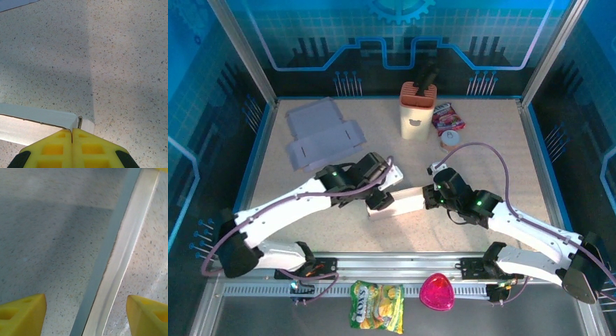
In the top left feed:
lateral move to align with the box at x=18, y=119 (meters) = 0.043 left
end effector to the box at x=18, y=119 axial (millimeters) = 16
